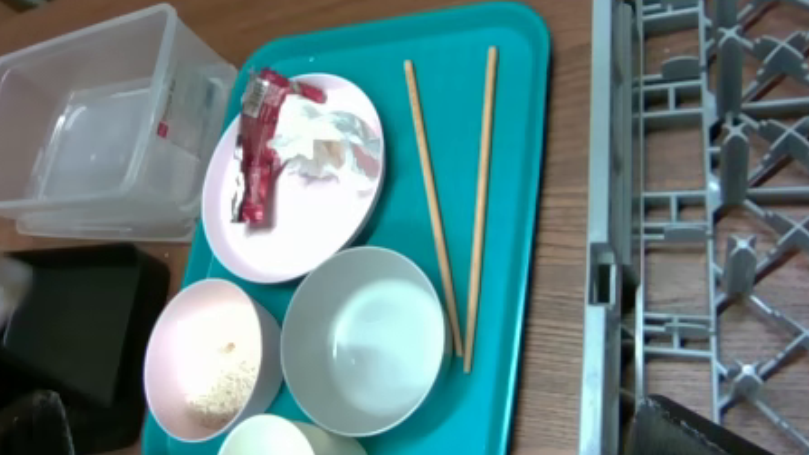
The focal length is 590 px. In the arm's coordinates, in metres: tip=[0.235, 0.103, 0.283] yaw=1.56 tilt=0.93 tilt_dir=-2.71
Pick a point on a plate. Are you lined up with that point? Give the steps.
Plate: at (297, 222)
Spot straight below the gripper: (600, 440)
Offset right in the image ~ -0.214 m
Offset up in the image ~ 0.169 m
Image right, in the arm's axes = (cos(yaw), sin(yaw)) = (cos(1.56), sin(1.56)) = (0.011, 1.000)
Image up, in the arm's axes = (-sin(yaw), cos(yaw)) = (-1.000, 0.011)
Move = offset right * image right + offset up * image up = -0.214 * (0.011, 1.000) + 0.169 * (-1.000, 0.011) = (-0.171, -0.212) m
Goal = tip + move = (0.235, 0.103) + (-0.171, -0.212) = (0.064, -0.109) m
Distance to move = sqrt((-0.171)**2 + (-0.212)**2) = 0.272 m
Lined up (within 0.02 m)? 0.272 >= 0.02, so no
